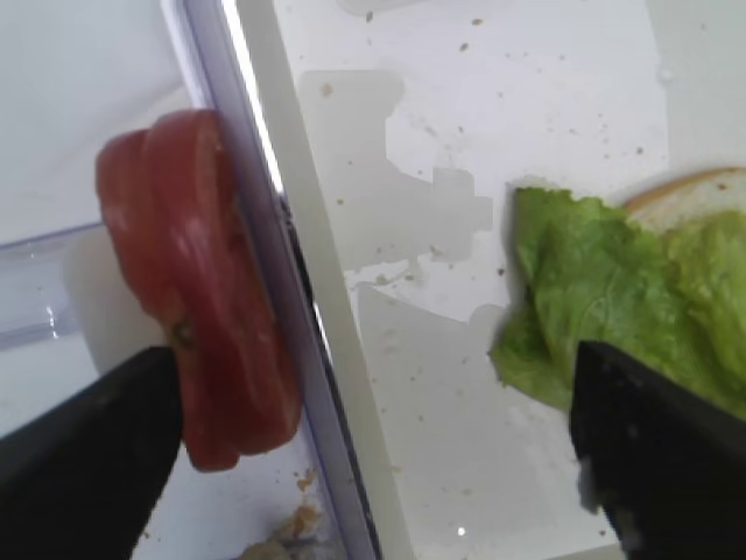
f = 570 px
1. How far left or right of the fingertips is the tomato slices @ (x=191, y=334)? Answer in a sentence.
It comes to 4.5 centimeters left.
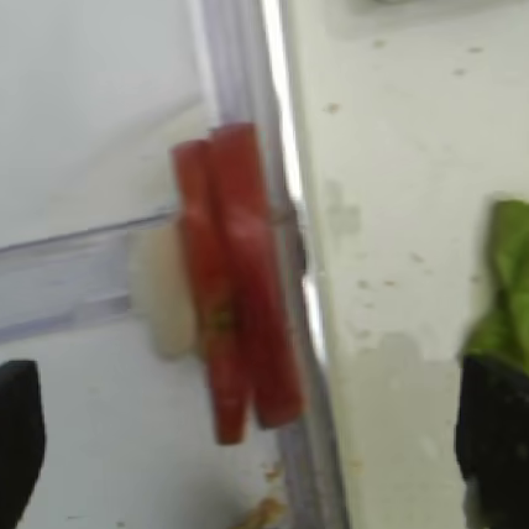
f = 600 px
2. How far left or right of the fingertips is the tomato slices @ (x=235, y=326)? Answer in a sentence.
It comes to 0.4 centimeters left.
